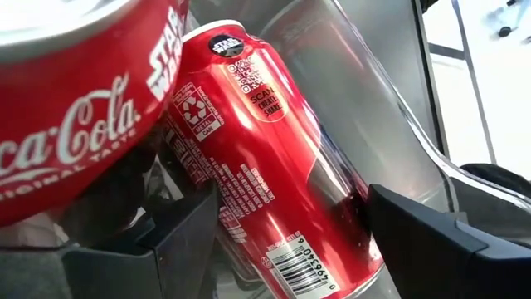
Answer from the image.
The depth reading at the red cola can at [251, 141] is 10 centimetres.
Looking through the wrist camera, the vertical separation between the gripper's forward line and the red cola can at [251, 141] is 3 centimetres up.
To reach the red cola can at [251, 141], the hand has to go left.
